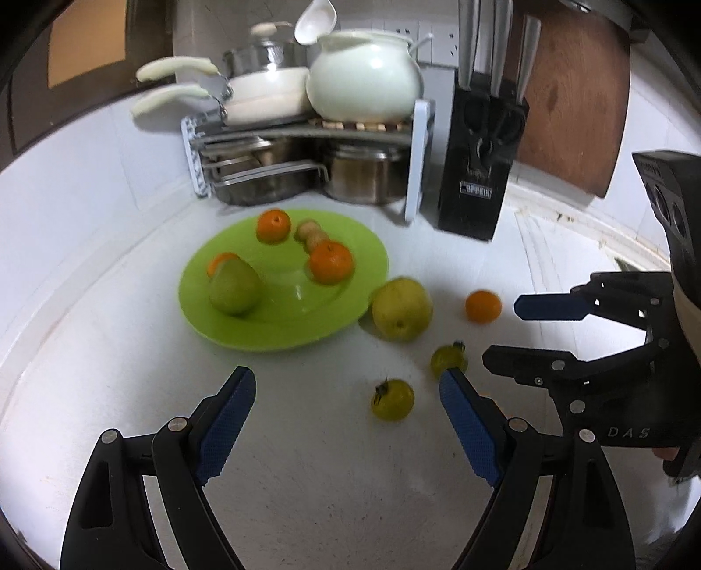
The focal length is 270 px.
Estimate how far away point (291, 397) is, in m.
0.19
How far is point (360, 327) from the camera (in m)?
0.23
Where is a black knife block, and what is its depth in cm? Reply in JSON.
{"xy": [487, 125], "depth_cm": 22.5}
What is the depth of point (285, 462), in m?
0.15
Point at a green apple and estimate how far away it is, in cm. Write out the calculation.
Position in the image: (402, 307)
Edges: (382, 286), (420, 333)
Span in pixels = sqrt((420 - 382)^2 + (333 - 286)^2) = 60 px
Actual span: about 4.7 cm
Depth = focal length * actual span / span in pixels = 270 * 4.7 / 60 = 21.1 cm
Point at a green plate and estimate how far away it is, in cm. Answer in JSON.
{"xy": [298, 311], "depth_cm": 24.0}
